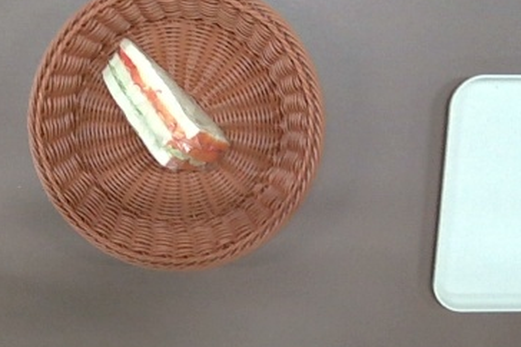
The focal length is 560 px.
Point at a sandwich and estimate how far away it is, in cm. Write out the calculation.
Position in the image: (162, 109)
Edge pixels: (136, 131), (180, 89)
Apparent size = sqrt((180 - 136)^2 + (131 - 89)^2) = 61 px
Actual size: about 5.6 cm
Distance = focal length * actual size / apparent size = 560 * 5.6 / 61 = 51.4 cm
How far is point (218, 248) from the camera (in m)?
0.581
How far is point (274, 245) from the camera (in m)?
0.628
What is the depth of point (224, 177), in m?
0.600
